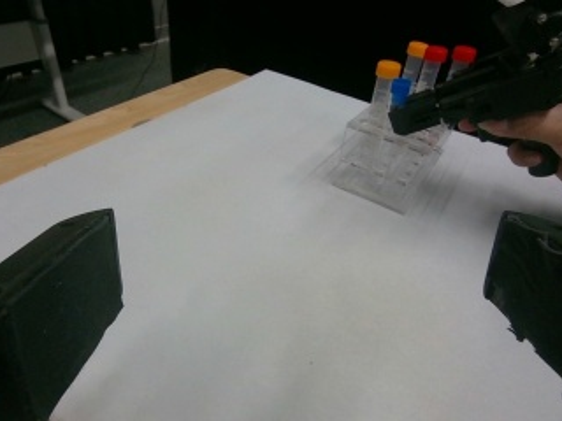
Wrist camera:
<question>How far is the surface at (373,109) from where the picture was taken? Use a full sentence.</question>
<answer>Along the camera's viewing axis, the surface at (373,109) is 378 mm out.</answer>
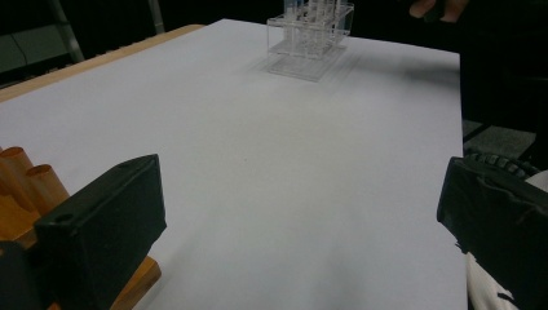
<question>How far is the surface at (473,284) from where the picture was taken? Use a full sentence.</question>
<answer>Along the camera's viewing axis, the surface at (473,284) is 168 mm out.</answer>
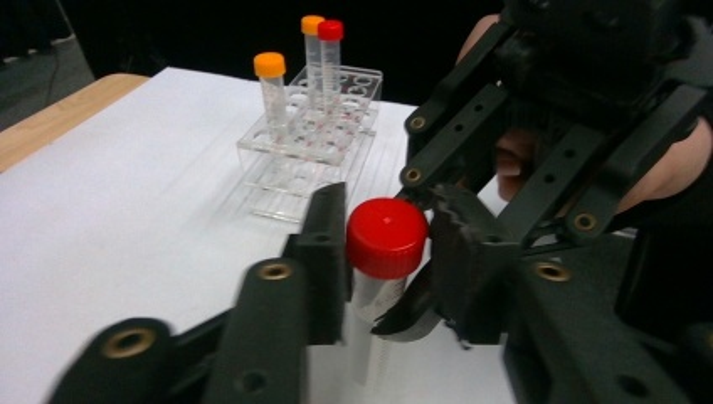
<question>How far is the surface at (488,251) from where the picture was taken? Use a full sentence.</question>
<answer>Along the camera's viewing axis, the surface at (488,251) is 71 mm out.</answer>
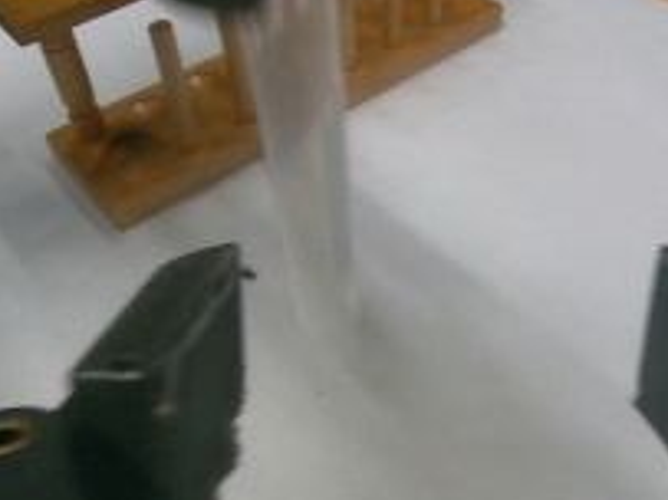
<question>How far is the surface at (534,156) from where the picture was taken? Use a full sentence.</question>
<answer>Along the camera's viewing axis, the surface at (534,156) is 326 mm out.</answer>
